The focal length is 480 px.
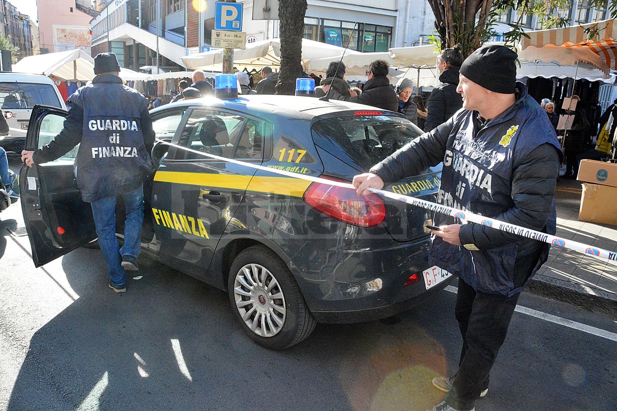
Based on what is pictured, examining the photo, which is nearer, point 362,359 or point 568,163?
point 362,359

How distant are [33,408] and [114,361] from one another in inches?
20.7

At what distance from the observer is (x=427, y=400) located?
8.98ft

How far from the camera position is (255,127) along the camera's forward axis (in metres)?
3.29

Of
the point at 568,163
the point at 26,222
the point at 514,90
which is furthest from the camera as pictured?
the point at 568,163

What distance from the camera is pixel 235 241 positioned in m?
3.28

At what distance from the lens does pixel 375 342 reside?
336 centimetres

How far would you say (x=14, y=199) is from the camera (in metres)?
7.16

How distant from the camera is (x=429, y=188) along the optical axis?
314 cm

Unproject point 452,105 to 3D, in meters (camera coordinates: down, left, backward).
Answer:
(-0.98, -1.41, -4.74)

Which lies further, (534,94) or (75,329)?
(534,94)

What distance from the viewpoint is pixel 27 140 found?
3.77 metres

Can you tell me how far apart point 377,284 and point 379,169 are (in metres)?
0.70

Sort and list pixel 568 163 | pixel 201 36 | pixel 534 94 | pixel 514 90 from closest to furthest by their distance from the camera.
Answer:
pixel 514 90, pixel 568 163, pixel 534 94, pixel 201 36

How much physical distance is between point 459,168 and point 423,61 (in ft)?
26.5

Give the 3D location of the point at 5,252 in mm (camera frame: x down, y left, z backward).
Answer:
(477, 3099, -4934)

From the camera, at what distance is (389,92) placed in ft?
20.0

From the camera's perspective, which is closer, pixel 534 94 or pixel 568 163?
pixel 568 163

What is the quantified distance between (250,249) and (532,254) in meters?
1.70

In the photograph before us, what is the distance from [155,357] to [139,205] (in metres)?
1.40

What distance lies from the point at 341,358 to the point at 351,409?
523 mm

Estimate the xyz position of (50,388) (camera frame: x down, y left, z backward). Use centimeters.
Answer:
(104, 147, -275)

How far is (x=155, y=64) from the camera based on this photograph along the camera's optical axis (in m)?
39.0
